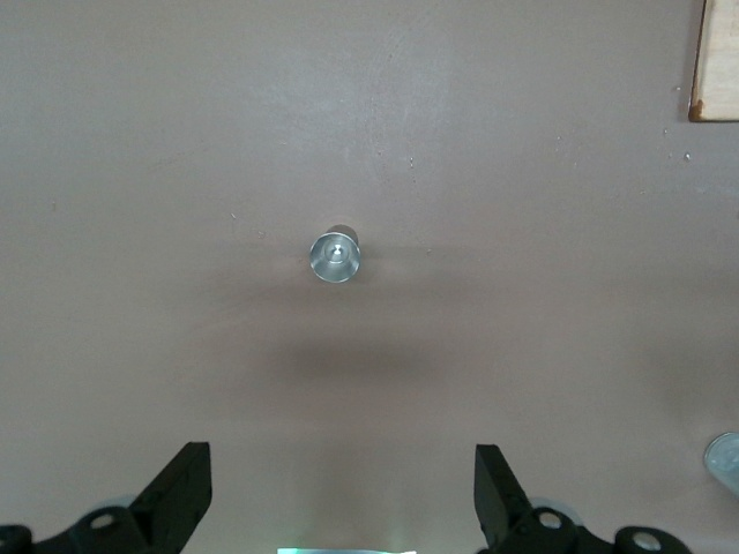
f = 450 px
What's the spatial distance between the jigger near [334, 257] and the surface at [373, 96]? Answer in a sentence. The distance from the jigger near [334, 257] to the surface at [373, 96] is 20.2 cm.
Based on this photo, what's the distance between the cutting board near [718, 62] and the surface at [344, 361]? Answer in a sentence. Measured point to point, the cutting board near [718, 62] and the surface at [344, 361] are 54.0 cm apart.
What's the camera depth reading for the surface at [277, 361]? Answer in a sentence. The scene depth at the surface at [277, 361] is 56.7 cm.
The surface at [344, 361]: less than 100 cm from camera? Yes.
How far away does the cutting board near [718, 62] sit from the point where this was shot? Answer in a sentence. The cutting board near [718, 62] has a depth from the camera of 48.2 cm.
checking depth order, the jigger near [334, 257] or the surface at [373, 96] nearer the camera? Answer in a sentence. Between the jigger near [334, 257] and the surface at [373, 96], the one more in the foreground is the jigger near [334, 257].
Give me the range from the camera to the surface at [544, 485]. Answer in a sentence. The depth of the surface at [544, 485] is 61.7 cm.
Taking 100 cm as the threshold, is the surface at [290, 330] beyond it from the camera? No.
